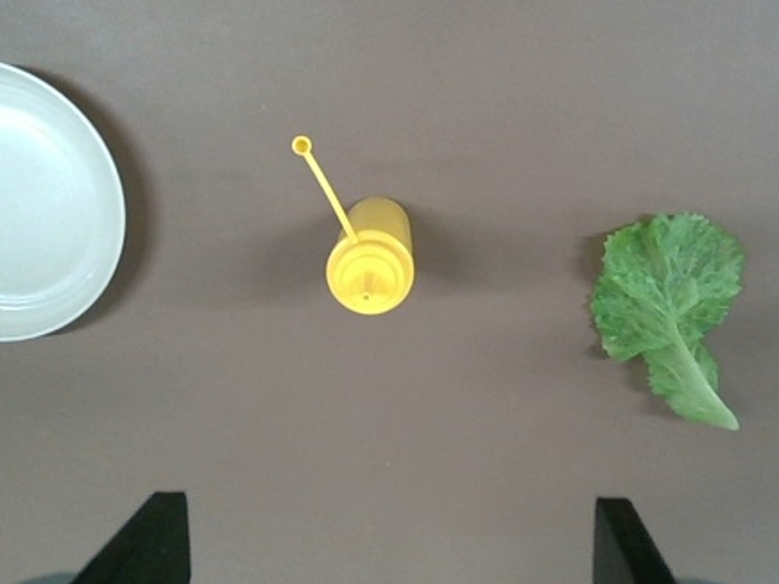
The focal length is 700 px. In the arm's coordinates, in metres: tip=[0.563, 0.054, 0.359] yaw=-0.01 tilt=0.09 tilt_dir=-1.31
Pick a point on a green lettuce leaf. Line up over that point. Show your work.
Green lettuce leaf: at (667, 285)
Where the gripper would land: (410, 292)
Gap right in the image ~ 0.186 m
Gap up in the image ~ -0.029 m
Image right, in the arm's axes = (cos(yaw), sin(yaw)) = (cos(-0.01), sin(-0.01)) = (1.000, -0.010)
Image up, in the arm's axes = (-sin(yaw), cos(yaw)) = (0.010, 1.000)
Move = gap right * image right + gap up * image up = 0.186 * (1.000, -0.010) + (-0.029) * (0.010, 1.000) = (0.186, -0.031) m
Target = tip + move = (0.563, 0.054) + (0.186, -0.031) = (0.749, 0.023) m
Length of the move = sqrt(0.186**2 + (-0.031)**2) = 0.189 m
Lined up before moving (within 0.02 m)? 0.189 >= 0.02, so no
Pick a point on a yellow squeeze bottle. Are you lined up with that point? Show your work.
Yellow squeeze bottle: at (369, 262)
Where the gripper would land: (410, 292)
Gap right in the image ~ -0.021 m
Gap up in the image ~ 0.019 m
Image right, in the arm's axes = (cos(yaw), sin(yaw)) = (cos(-0.01), sin(-0.01)) = (1.000, -0.010)
Image up, in the arm's axes = (-sin(yaw), cos(yaw)) = (0.010, 1.000)
Move = gap right * image right + gap up * image up = -0.021 * (1.000, -0.010) + 0.019 * (0.010, 1.000) = (-0.021, 0.019) m
Target = tip + move = (0.563, 0.054) + (-0.021, 0.019) = (0.542, 0.073) m
Length of the move = sqrt((-0.021)**2 + 0.019**2) = 0.028 m
Lined up (within 0.02 m)? 0.028 >= 0.02, so no
